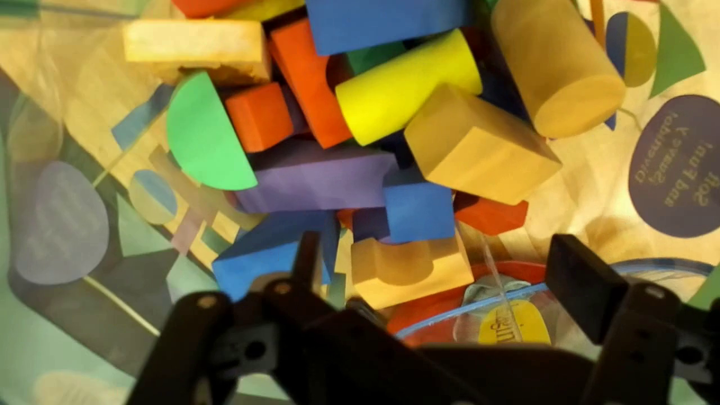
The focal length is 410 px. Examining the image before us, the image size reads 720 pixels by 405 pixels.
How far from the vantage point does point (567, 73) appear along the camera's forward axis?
0.172 m

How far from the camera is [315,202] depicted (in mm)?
290

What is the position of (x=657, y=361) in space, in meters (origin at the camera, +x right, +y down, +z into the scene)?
(0.059, 0.031, 0.082)

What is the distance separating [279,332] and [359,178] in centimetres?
16.7

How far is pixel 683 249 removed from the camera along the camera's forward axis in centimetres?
43.4

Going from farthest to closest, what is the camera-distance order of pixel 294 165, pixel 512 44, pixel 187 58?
pixel 294 165, pixel 187 58, pixel 512 44

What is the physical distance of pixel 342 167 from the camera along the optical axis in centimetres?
26.7

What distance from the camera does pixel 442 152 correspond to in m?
0.204

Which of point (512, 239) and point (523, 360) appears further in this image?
point (512, 239)

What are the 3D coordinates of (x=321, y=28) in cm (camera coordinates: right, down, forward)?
(-2.1, -9.4, 22.2)

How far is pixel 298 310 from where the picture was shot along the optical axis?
105 mm

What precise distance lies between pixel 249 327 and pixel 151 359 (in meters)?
0.026

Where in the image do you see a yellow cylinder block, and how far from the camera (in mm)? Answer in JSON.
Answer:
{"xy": [408, 86], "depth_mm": 219}

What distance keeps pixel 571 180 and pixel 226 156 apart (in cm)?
32.2

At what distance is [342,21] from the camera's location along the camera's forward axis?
0.709ft

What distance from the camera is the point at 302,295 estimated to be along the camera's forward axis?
0.365ft

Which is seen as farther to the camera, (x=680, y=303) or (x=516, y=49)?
(x=516, y=49)

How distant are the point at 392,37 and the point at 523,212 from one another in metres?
0.140
